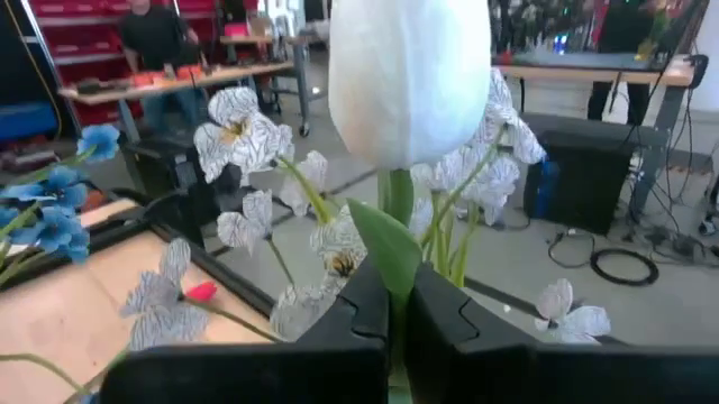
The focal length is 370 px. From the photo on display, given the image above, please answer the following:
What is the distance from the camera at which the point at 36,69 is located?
11.048ft

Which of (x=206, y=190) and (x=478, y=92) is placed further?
(x=206, y=190)

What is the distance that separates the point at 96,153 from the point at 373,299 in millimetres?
342

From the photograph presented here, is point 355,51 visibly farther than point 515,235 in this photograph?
No

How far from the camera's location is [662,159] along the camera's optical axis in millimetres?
2019

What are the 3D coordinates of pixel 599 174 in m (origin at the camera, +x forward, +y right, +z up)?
(2.020, 1.326, 0.165)

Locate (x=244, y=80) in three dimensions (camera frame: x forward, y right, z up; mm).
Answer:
(3440, -1113, 1174)

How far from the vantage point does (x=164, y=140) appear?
2293 mm

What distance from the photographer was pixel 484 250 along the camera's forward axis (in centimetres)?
202.5

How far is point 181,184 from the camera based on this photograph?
6.913ft

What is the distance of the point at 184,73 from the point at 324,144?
133.1cm

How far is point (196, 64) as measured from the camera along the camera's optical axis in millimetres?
3136

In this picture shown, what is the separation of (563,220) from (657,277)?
0.58 metres

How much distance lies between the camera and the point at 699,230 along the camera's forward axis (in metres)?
2.03

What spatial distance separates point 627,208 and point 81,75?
4.66 metres

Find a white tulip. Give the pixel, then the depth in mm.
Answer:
(410, 73), 80 mm

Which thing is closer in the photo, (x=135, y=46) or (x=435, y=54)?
(x=435, y=54)

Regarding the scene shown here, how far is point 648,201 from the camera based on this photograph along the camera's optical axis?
2.29 meters
